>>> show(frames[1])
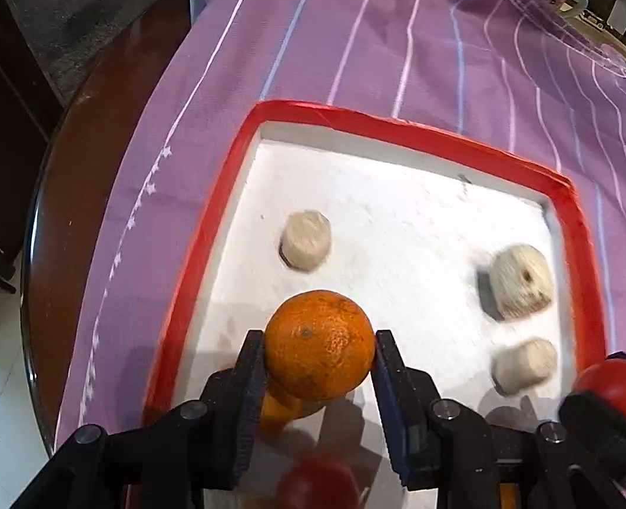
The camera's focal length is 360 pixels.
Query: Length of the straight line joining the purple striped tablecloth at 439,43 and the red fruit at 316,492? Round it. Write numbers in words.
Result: thirty centimetres
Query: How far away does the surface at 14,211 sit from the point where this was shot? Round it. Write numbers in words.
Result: seventy-two centimetres
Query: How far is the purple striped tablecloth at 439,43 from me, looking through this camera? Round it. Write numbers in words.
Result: twenty-four centimetres
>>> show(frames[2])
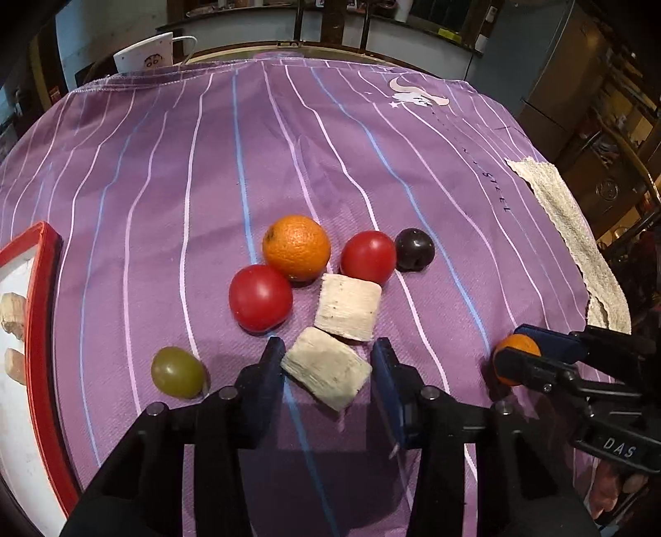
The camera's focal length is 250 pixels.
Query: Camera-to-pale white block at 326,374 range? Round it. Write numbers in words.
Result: ten centimetres
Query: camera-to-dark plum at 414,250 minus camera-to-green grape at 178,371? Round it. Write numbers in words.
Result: five centimetres
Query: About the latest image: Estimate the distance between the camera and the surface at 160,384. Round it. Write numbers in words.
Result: nine centimetres
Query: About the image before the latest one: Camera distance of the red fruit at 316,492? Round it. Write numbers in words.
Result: eleven centimetres
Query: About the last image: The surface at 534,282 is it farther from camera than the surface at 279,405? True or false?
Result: true
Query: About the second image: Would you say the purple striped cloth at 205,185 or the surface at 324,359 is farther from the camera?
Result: the purple striped cloth at 205,185
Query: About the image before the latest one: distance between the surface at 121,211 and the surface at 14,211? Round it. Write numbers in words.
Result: eighty-nine centimetres
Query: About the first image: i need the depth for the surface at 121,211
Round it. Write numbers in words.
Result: eighteen centimetres
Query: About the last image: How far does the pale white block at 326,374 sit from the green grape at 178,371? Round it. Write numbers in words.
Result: seven centimetres
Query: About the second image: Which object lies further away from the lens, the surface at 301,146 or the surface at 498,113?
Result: the surface at 498,113
